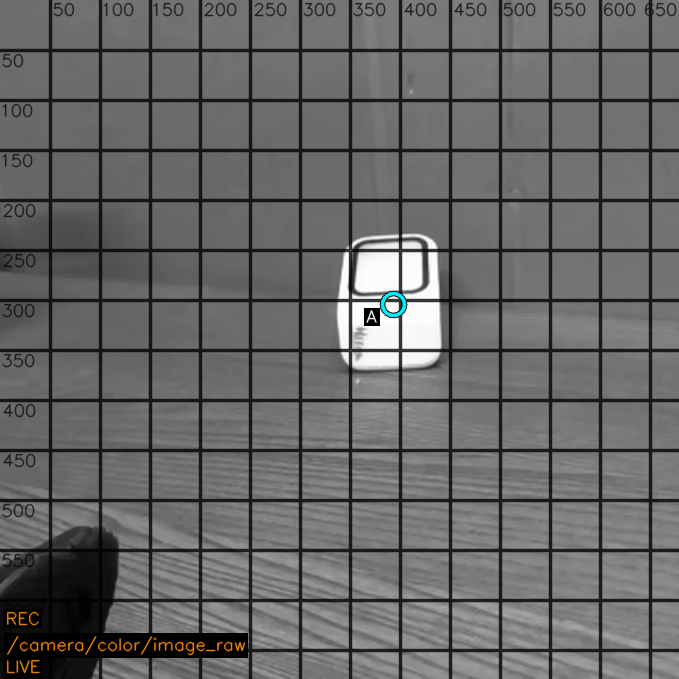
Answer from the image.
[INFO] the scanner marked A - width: 9.2 cm.
